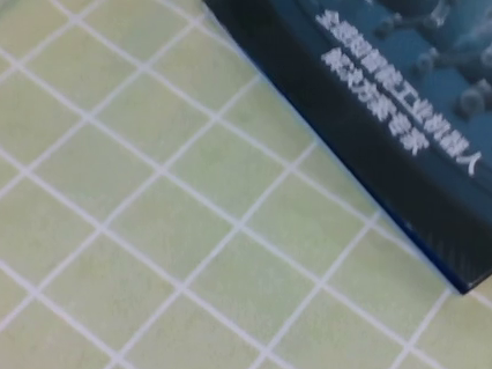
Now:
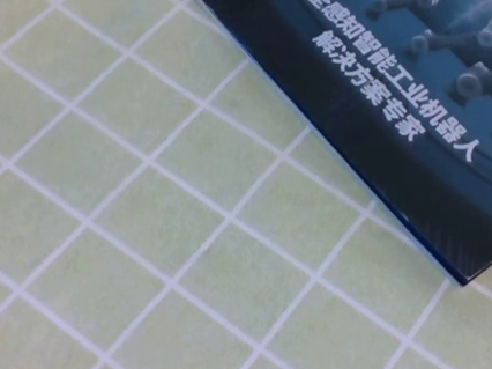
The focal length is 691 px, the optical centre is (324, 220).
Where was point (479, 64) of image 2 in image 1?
[483, 81]
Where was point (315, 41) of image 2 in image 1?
[324, 58]
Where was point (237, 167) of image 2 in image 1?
[247, 177]
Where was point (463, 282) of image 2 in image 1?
[464, 291]
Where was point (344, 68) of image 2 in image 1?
[352, 85]
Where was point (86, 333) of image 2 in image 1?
[99, 334]
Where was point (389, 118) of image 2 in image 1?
[394, 133]
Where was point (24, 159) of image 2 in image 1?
[42, 166]
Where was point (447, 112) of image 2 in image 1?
[451, 127]
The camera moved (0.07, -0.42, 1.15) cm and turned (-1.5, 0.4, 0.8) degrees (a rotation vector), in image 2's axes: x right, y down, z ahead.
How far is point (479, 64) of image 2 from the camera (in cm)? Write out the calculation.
Match in image 1: (483, 81)
Lens distortion: small
Without the rotation = (483, 81) rotated by (1.5, -0.4, -0.8) degrees = (477, 60)
Shift in y = 60 − 64 = -4 px, too small to triangulate
Depth by eye ≈ 35.6 cm
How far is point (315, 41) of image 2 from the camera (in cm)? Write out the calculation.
Match in image 1: (324, 58)
Lens distortion: small
Without the rotation = (324, 58) rotated by (1.5, -0.4, -0.8) degrees = (317, 39)
Shift in x = 317 − 315 = 2 px, too small to triangulate
Depth by eye ≈ 35.6 cm
